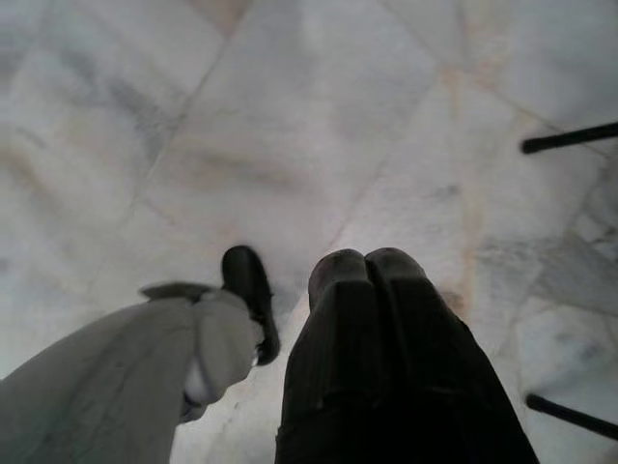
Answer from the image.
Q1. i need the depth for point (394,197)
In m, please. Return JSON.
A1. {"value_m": 0.668}

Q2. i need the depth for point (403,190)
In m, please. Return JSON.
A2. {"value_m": 0.668}

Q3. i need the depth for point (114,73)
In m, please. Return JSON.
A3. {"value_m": 0.651}

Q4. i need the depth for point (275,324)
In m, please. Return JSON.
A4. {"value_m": 0.666}

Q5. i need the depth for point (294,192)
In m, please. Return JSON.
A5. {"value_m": 0.659}

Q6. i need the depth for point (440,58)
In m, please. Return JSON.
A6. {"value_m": 0.661}

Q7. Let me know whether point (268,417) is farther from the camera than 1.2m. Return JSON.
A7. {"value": false}

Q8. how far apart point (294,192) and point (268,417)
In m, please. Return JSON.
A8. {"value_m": 0.391}

